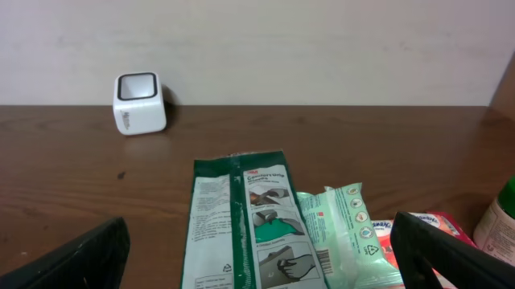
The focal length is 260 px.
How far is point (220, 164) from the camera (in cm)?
39.3
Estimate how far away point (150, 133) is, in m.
0.50
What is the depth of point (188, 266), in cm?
25.1
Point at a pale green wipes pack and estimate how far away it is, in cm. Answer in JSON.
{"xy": [356, 267], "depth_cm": 22.6}
